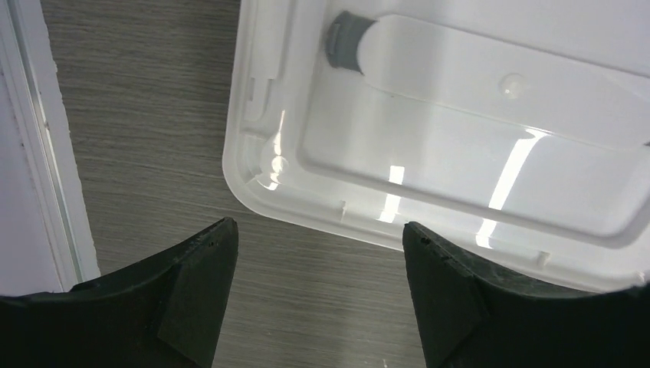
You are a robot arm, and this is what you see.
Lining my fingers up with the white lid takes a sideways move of 0.090 m right.
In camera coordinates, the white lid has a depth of 0.189 m.
